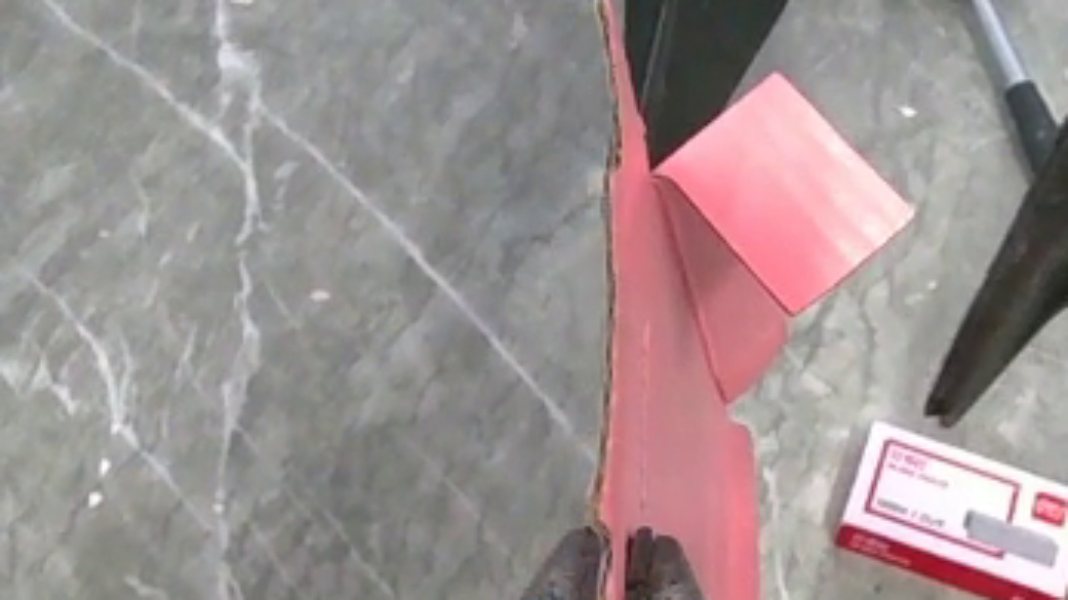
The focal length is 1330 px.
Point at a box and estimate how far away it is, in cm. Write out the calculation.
Pixel: (952, 515)
Opposite edges: (945, 583), (988, 459)
Size in the image = sqrt((988 - 945)^2 + (583 - 459)^2) = 131 px
Actual size: about 4.1 cm
Depth = focal length * actual size / size in the image = 1330 * 4.1 / 131 = 41.6 cm
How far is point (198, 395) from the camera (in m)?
0.407
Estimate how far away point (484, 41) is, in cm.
49.5
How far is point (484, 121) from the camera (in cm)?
47.5
